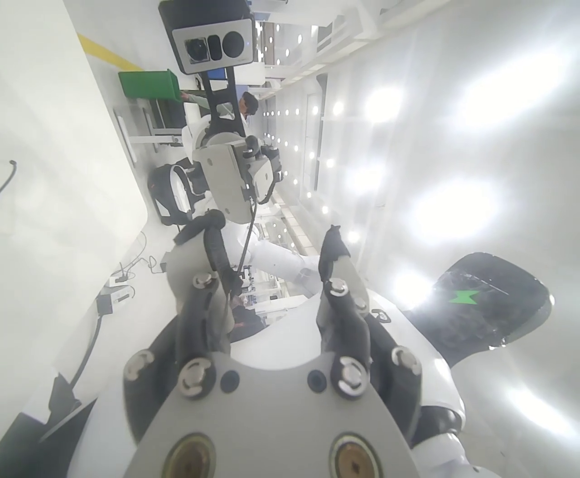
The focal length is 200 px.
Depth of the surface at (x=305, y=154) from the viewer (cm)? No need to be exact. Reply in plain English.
Seen from the camera, the surface at (x=305, y=154) lies at a depth of 701 centimetres.
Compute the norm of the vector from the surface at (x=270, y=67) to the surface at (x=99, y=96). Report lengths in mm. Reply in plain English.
Measured point to point, the surface at (x=270, y=67) and the surface at (x=99, y=96) are 7395 millimetres apart.
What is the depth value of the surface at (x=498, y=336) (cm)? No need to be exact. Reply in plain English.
In camera coordinates, the surface at (x=498, y=336) has a depth of 39 centimetres.
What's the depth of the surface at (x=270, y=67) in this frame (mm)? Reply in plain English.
From the viewpoint of this photo, the surface at (x=270, y=67) is 6137 millimetres away.
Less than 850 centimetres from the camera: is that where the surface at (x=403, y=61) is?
Yes
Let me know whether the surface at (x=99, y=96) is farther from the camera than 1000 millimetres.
No
